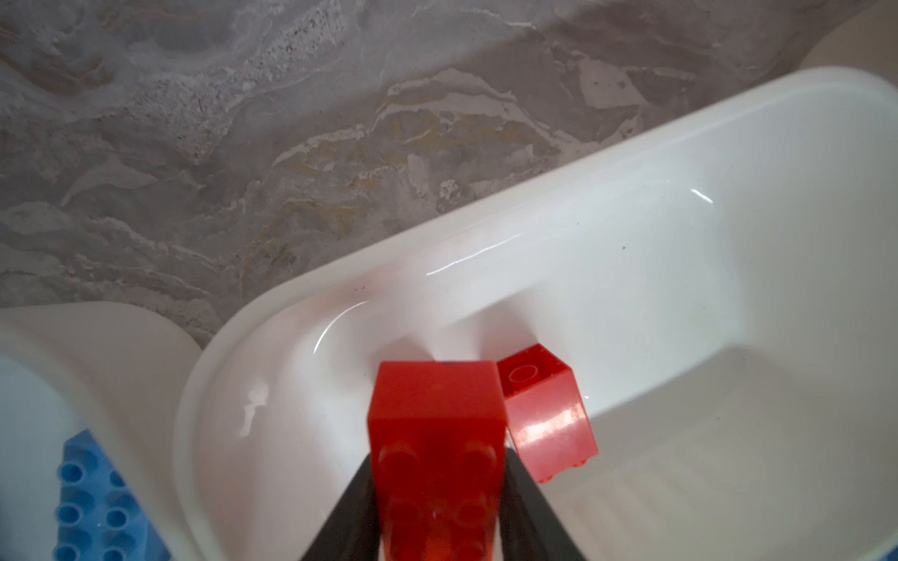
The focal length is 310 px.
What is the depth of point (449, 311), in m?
0.14
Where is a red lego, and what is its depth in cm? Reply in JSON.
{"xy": [438, 421], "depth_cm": 7.1}
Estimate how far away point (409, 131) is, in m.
0.14
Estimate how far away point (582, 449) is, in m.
0.13
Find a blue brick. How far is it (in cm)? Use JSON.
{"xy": [107, 530], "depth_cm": 12.0}
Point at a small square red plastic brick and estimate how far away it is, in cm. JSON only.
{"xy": [550, 427], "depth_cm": 12.6}
